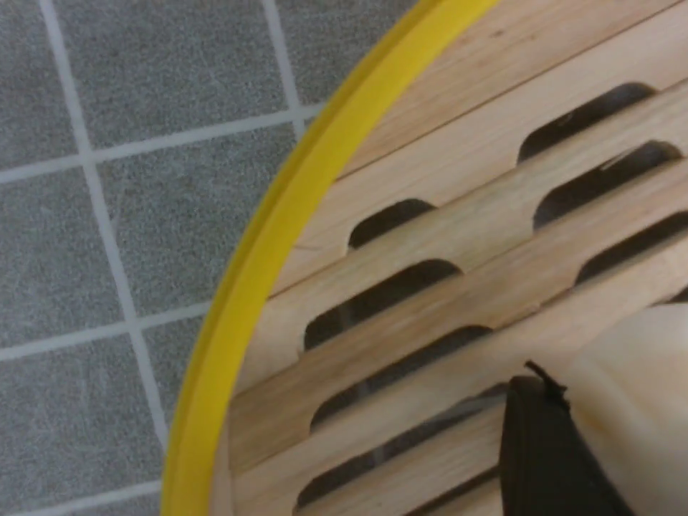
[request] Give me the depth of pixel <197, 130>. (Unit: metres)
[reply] About 0.155 metres
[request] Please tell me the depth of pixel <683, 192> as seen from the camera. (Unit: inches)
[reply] About 5.2 inches
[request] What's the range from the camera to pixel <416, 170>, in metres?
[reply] About 0.129 metres
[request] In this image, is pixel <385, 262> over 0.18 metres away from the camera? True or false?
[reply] False
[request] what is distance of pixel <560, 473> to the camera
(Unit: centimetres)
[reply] About 8.5 centimetres
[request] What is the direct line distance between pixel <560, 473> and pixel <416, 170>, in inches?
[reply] About 2.6 inches
